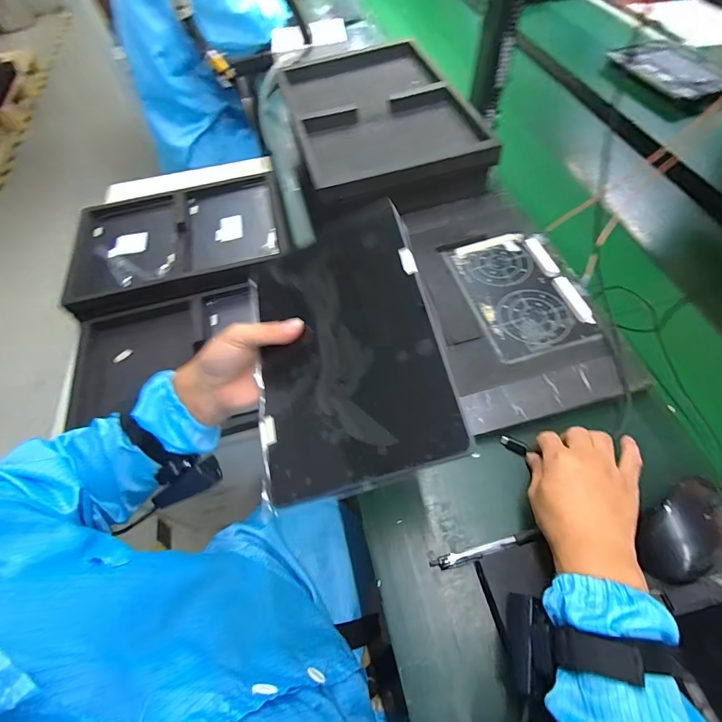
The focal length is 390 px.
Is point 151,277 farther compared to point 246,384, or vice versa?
point 151,277

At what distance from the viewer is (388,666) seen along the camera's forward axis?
0.551 meters

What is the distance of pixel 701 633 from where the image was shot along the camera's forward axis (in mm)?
321

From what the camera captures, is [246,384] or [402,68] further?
[402,68]

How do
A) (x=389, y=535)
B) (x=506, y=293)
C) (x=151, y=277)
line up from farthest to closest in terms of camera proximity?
(x=151, y=277) → (x=506, y=293) → (x=389, y=535)

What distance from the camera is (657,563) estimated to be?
0.349 meters

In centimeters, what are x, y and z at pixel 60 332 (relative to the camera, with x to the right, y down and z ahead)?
(-117.7, -11.2, 151.4)

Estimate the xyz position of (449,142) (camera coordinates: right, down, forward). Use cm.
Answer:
(14.5, -35.6, 62.9)

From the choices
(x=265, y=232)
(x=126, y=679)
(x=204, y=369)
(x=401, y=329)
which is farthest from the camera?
(x=265, y=232)

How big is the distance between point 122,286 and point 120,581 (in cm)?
59.5

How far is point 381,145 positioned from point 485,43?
0.201 metres

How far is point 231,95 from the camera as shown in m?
1.068

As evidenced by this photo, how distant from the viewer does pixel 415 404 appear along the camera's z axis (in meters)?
0.292

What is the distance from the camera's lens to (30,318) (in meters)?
1.517

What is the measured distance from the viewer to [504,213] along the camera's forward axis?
0.616 metres

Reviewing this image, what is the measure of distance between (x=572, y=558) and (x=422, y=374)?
19.3 cm

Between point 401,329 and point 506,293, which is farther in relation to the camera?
point 506,293

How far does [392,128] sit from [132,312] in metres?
0.576

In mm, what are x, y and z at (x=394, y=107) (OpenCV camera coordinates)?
(60, -452, 688)

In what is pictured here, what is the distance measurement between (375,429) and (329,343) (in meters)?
0.092

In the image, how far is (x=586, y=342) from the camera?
1.587 feet

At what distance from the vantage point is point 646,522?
361 millimetres

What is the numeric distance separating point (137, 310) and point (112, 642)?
61.0 cm
